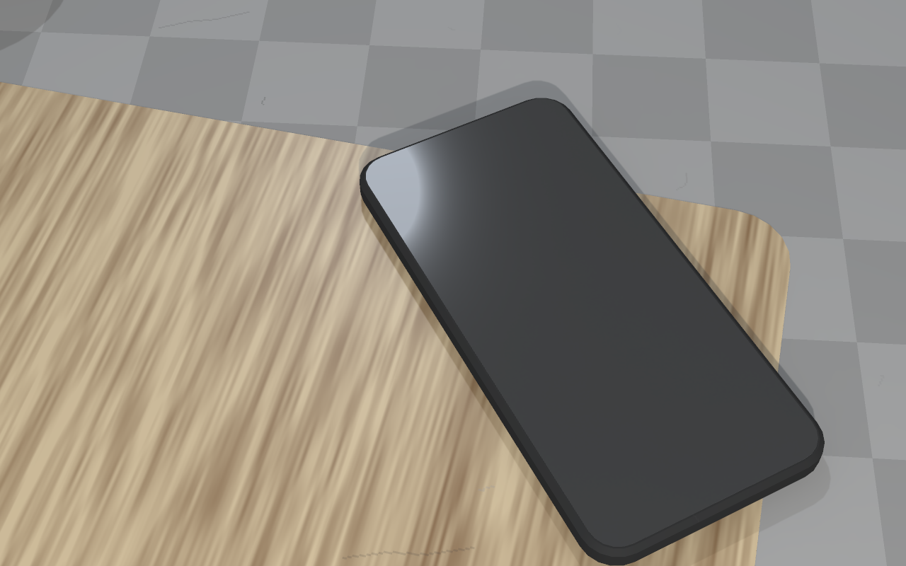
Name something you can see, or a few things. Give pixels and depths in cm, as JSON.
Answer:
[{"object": "phone", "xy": [589, 330], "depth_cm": 37.7}]

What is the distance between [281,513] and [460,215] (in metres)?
0.105

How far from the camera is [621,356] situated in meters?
0.372

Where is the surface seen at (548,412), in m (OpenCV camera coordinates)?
(0.025, 0.034, 0.362)

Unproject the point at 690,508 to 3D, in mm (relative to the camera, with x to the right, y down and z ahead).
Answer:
(60, 57, 344)

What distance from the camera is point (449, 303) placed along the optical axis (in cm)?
38.4

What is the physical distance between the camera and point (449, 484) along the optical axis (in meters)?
0.358

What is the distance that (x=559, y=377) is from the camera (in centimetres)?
36.8

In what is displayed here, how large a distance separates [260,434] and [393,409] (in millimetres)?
37

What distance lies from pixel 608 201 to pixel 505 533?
0.359 ft

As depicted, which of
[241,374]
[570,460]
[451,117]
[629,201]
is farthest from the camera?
[451,117]

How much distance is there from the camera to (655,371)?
369 mm

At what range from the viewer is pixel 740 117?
0.438 metres

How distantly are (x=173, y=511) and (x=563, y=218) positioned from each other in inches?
5.48

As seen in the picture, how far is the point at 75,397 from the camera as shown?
37.6 centimetres

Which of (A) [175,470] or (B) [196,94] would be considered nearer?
(A) [175,470]

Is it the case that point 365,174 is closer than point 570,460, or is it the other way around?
point 570,460

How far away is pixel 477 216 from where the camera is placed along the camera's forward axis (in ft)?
1.321
